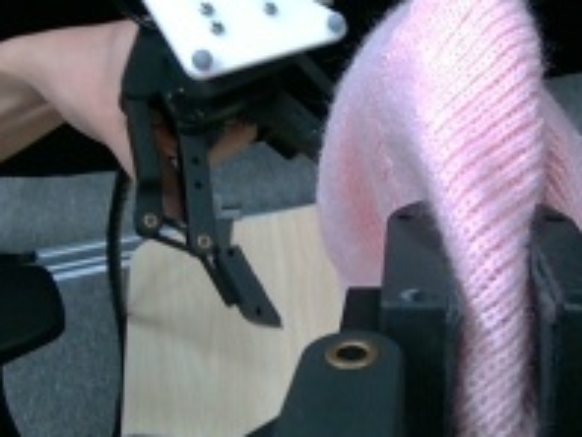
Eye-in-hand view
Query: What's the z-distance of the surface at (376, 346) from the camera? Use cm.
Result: 7.2cm
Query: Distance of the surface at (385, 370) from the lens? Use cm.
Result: 6.8cm
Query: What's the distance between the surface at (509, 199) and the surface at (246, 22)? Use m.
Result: 0.157m
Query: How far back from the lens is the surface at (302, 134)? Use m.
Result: 0.286m
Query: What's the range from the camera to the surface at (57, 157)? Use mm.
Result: 1392mm
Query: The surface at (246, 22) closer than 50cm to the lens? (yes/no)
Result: yes
